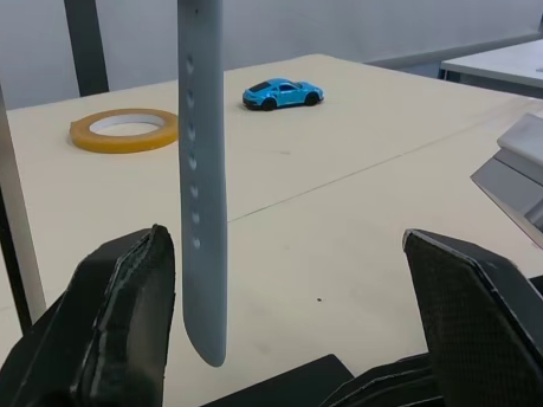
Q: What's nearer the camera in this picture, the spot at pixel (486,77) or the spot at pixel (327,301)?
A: the spot at pixel (327,301)
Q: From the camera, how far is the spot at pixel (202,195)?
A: 0.108 m
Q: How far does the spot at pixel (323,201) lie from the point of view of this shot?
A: 0.352 m
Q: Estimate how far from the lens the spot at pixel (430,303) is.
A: 0.088 m
